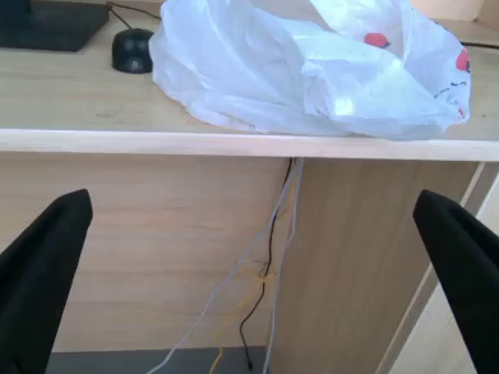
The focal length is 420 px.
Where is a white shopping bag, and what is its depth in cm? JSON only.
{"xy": [295, 58], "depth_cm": 29.3}
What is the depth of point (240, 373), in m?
1.093
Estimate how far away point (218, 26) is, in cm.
32.2
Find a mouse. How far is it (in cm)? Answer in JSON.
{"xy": [130, 44], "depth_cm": 41.9}
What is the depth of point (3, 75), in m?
0.386
